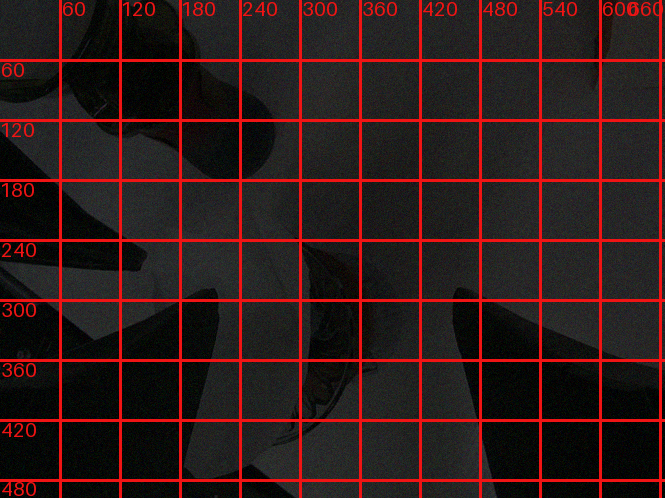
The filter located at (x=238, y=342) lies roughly 4.9 centimeters from the fingertips.
